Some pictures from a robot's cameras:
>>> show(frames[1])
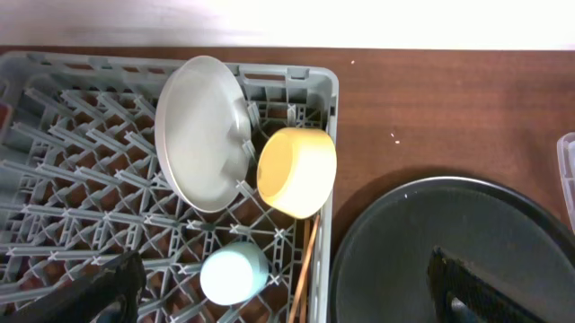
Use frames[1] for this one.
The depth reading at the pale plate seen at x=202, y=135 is 358 mm.
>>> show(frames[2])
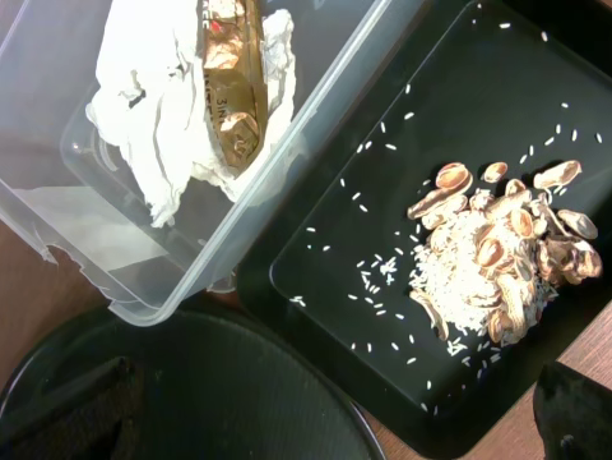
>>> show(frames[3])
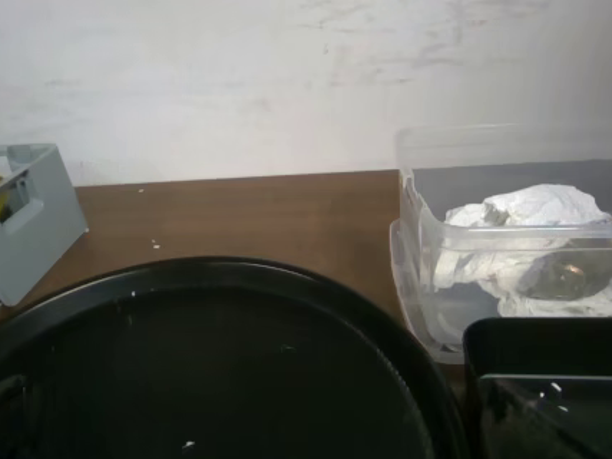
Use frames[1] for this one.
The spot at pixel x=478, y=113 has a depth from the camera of 473 mm.
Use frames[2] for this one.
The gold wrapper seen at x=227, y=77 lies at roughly 275 mm from the camera.
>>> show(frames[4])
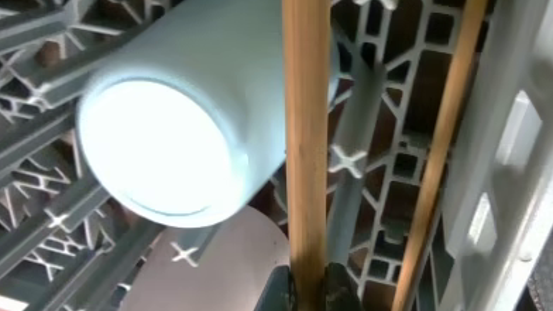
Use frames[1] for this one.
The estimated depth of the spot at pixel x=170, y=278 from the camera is 408 mm.
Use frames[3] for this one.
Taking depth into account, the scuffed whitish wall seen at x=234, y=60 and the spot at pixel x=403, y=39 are 199 mm apart.
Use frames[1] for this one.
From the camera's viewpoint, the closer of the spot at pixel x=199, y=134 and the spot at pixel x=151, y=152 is the spot at pixel x=199, y=134.
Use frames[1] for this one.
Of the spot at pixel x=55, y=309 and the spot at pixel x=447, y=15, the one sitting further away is the spot at pixel x=447, y=15.
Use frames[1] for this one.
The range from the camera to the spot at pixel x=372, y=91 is 490 mm.
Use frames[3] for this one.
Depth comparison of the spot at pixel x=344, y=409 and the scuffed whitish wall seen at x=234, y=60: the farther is the scuffed whitish wall seen at x=234, y=60.
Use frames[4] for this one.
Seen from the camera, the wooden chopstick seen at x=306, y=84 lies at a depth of 73 mm.
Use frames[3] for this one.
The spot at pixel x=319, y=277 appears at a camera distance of 393 mm.
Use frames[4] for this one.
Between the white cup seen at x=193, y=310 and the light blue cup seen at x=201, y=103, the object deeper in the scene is the white cup.
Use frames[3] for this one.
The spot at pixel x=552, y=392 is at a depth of 300 mm.
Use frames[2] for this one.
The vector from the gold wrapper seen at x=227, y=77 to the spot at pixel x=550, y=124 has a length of 212 mm.
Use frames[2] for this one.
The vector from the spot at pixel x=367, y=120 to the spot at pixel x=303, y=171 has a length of 57 mm.
